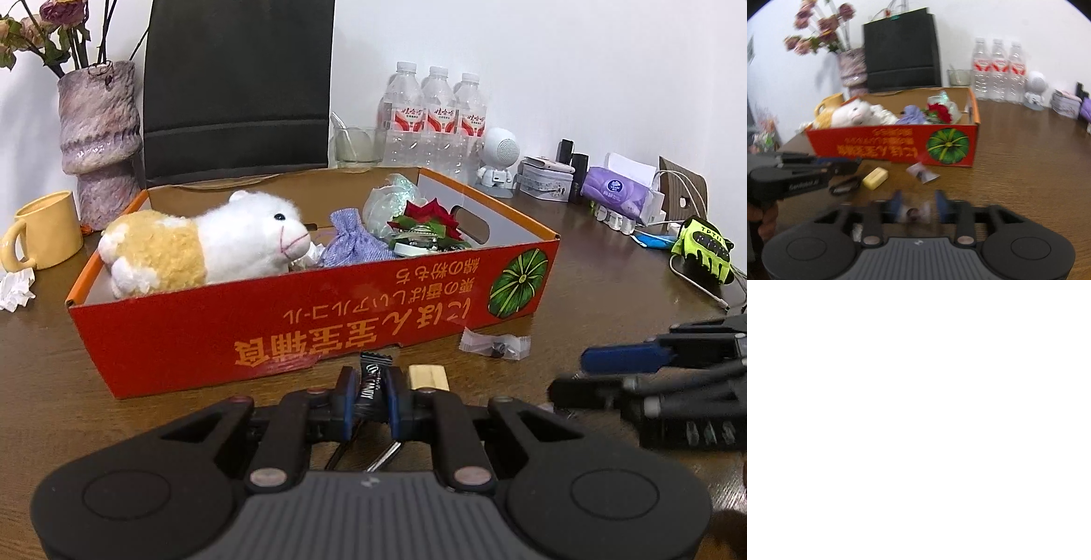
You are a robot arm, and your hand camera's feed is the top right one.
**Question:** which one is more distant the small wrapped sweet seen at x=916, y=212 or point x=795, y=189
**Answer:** the small wrapped sweet seen at x=916, y=212

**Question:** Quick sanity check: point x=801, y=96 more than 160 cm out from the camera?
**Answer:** no

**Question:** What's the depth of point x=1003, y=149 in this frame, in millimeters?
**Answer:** 261 mm

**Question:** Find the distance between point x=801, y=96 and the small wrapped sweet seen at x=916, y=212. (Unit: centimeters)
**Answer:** 113.2 cm

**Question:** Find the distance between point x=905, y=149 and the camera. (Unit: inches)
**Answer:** 9.3 in

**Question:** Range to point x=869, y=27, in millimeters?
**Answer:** 402 mm

